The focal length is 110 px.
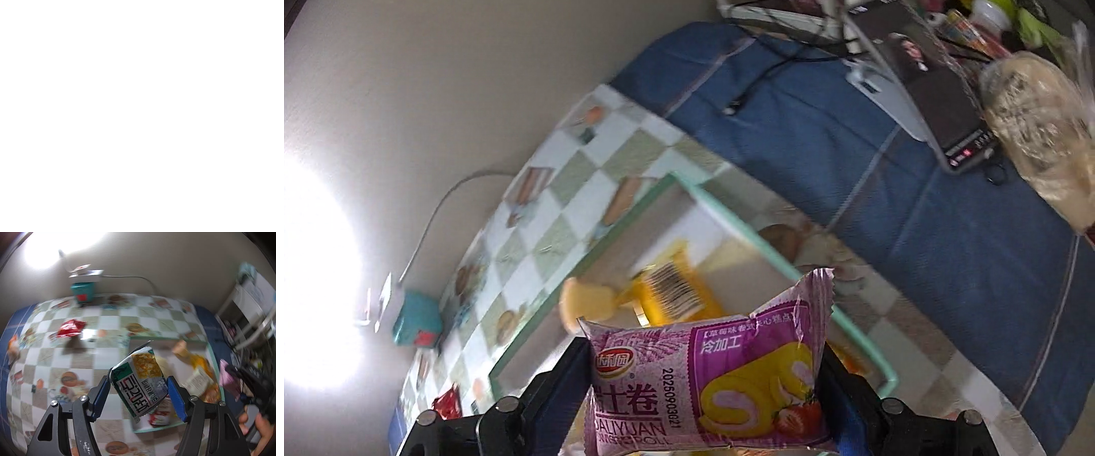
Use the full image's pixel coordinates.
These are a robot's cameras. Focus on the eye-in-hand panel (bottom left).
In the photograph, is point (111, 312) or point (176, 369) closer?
point (176, 369)

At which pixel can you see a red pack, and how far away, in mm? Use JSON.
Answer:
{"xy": [70, 328], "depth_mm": 244}

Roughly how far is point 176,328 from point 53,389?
0.43 m

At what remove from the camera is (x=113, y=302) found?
380 mm

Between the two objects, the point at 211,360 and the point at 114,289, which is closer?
the point at 211,360

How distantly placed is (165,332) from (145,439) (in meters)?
0.32

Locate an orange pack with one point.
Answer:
[13,345]

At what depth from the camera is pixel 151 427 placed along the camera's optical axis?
19.9cm

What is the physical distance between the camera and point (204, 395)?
0.22 m

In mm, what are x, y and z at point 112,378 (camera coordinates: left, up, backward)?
(25, -28, -100)

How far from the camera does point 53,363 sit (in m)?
0.23

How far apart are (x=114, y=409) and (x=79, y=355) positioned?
168mm

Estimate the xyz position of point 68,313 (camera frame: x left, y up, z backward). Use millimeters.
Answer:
(261, 140, -323)

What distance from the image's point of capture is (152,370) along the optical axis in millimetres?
108

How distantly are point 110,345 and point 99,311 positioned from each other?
149 mm

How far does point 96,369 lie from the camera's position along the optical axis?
0.820ft

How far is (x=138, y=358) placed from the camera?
0.11 m

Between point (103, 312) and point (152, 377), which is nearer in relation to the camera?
point (152, 377)

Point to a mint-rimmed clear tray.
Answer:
[167, 338]

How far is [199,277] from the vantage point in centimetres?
35.4

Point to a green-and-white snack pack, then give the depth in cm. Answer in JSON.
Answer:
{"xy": [138, 387], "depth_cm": 10.2}

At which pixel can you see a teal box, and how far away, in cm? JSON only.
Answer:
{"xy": [82, 292], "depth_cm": 30.9}
